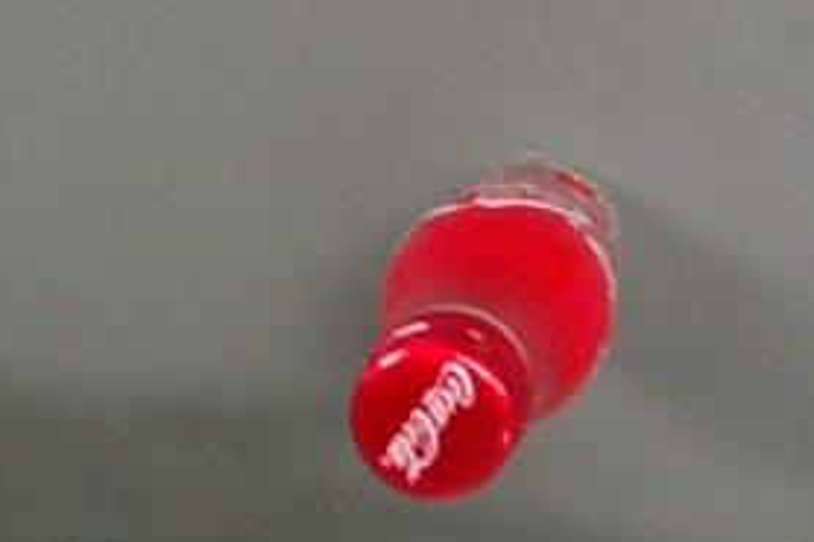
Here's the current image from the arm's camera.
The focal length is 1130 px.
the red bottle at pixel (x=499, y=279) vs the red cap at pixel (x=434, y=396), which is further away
Farther: the red bottle

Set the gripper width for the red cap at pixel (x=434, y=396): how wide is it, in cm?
Just about 2.6 cm.

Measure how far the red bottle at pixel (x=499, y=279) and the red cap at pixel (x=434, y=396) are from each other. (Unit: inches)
Looks like 1.7 in.

